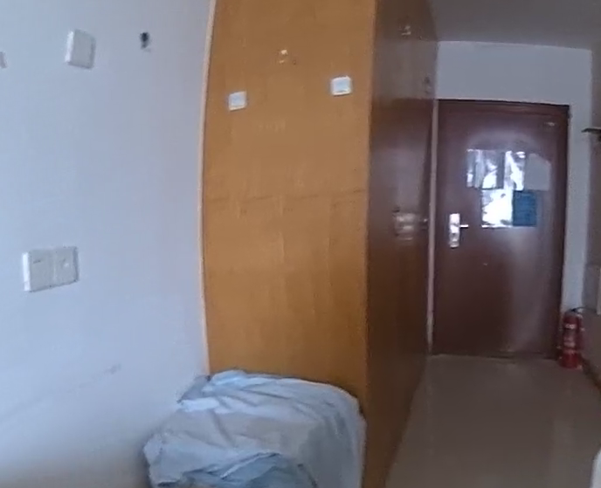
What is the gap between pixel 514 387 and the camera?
318.3cm

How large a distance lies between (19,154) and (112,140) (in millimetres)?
339

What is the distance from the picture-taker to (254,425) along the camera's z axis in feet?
4.794

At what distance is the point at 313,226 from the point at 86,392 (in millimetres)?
865

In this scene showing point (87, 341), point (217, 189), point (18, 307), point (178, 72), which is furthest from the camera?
point (217, 189)

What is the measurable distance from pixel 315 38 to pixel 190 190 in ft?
2.096

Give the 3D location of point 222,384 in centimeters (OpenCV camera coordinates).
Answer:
(-27.5, 45.7, 176.6)

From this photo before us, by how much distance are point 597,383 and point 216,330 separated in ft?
8.439

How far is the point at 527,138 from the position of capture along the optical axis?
3823mm

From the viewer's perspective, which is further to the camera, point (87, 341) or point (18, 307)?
point (87, 341)

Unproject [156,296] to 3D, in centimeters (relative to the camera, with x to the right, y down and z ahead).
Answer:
(-43.7, 13.8, 158.5)

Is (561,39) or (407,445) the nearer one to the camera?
(407,445)

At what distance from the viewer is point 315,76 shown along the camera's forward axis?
5.663 feet

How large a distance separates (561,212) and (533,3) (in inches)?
64.61

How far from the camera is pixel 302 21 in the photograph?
1.736 m

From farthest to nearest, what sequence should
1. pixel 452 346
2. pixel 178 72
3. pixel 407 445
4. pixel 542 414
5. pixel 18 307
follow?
pixel 452 346, pixel 542 414, pixel 407 445, pixel 178 72, pixel 18 307

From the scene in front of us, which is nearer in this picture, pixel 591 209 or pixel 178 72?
pixel 178 72

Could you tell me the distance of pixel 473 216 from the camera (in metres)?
3.963

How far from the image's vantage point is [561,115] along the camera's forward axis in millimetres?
3732

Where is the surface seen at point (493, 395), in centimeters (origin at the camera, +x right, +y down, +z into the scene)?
(117.8, 91.9, 304.2)

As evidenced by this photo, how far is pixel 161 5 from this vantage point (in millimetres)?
1524

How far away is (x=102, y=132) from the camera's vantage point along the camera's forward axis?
52.57 inches

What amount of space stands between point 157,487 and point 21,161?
2.974ft
